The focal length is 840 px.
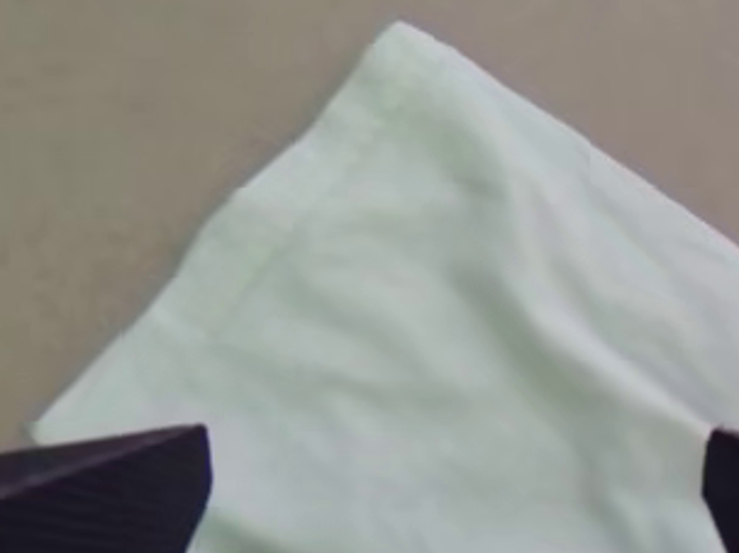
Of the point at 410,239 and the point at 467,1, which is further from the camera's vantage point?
the point at 467,1

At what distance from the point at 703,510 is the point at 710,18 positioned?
17.8 cm

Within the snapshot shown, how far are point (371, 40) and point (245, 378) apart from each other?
122 mm

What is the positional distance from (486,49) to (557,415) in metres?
0.126

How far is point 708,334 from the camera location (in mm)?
244

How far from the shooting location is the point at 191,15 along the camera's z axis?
0.925ft

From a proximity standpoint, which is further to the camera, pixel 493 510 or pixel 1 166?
pixel 1 166

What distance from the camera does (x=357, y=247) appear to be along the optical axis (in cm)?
24.7

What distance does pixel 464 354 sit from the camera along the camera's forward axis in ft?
0.785

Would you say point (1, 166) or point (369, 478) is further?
point (1, 166)

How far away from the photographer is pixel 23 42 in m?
0.280

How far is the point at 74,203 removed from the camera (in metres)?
0.268

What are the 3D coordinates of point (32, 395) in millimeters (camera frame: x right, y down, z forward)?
(-109, 39, 255)

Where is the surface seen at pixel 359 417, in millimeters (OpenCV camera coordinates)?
(-3, 40, 235)

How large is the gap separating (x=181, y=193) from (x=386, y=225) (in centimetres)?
7.0

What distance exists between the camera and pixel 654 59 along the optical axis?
11.00 inches

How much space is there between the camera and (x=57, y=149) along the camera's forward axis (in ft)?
0.891

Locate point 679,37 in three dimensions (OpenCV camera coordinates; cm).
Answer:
(11.1, -8.7, 28.1)

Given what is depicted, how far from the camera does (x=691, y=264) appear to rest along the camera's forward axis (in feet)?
0.820

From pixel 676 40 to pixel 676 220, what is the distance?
0.074 metres

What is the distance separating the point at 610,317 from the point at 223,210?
122 millimetres
